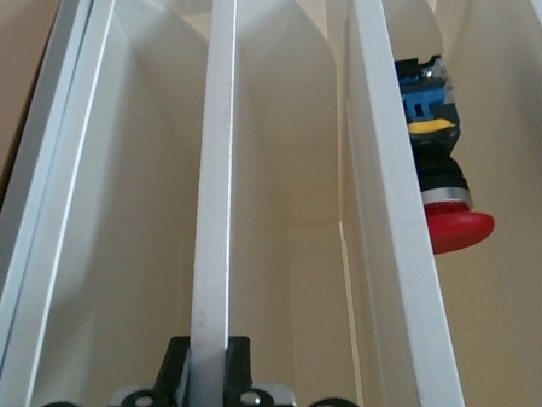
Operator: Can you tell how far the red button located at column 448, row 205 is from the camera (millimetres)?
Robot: 182
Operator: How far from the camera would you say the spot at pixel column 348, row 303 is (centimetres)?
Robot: 40
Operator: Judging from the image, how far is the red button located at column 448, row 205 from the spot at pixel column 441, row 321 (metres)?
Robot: 0.05
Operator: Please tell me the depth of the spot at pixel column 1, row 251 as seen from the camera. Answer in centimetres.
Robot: 16
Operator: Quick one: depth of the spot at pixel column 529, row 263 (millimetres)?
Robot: 202
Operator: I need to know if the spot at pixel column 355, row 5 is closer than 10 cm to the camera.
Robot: no
